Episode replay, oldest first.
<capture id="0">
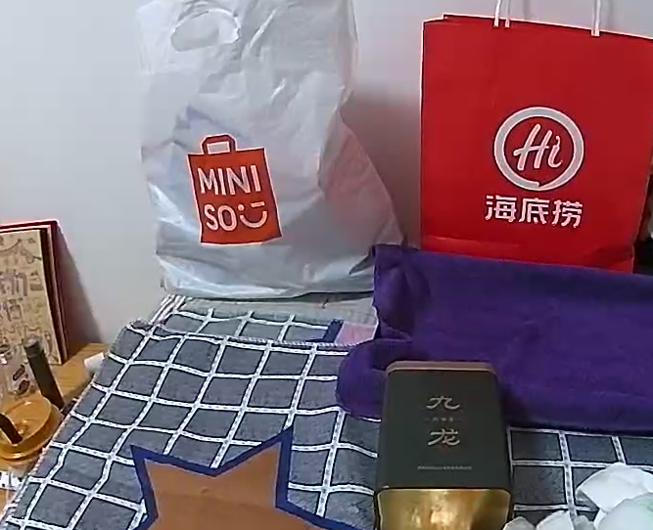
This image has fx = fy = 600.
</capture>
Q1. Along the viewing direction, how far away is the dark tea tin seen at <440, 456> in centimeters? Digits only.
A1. 32.7

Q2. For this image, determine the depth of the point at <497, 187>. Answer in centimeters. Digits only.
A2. 57.0

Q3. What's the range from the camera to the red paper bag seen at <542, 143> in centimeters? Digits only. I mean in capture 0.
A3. 53.7

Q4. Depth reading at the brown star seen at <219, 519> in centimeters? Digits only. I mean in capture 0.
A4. 37.3

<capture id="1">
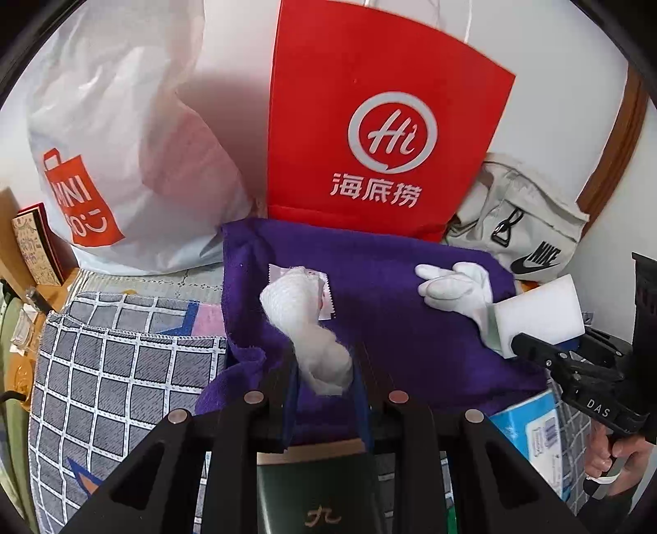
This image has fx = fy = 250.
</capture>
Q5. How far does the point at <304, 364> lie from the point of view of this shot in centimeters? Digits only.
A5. 9.9

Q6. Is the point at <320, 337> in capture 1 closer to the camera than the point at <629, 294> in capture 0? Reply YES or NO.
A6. YES

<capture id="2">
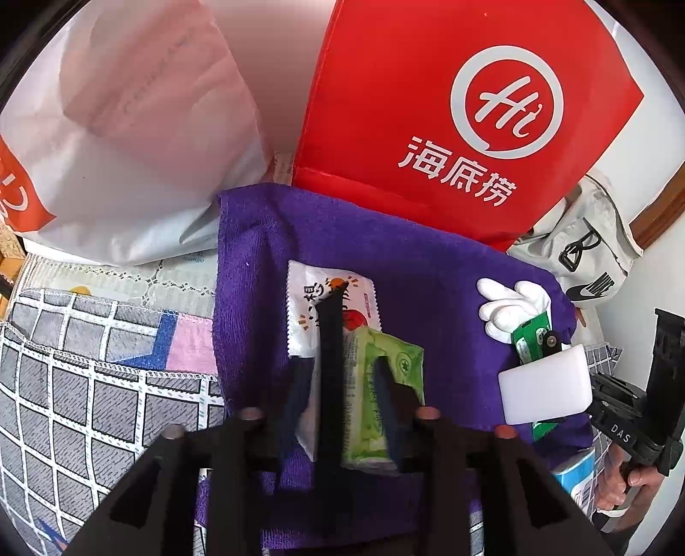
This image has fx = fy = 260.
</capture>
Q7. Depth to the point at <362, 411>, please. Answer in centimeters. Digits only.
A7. 11.4

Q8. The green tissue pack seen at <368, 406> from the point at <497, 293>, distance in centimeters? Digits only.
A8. 18.0

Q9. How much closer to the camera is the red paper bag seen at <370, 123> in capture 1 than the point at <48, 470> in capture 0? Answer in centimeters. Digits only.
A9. 22.8

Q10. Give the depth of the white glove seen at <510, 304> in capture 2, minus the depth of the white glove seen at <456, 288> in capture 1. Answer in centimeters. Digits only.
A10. -6.1

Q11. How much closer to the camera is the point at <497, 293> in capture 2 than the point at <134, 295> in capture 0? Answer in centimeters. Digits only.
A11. 66.3

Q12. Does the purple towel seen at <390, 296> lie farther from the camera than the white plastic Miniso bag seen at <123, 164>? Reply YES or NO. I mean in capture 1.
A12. YES

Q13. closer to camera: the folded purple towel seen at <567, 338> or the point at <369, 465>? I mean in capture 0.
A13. point at <369, 465>

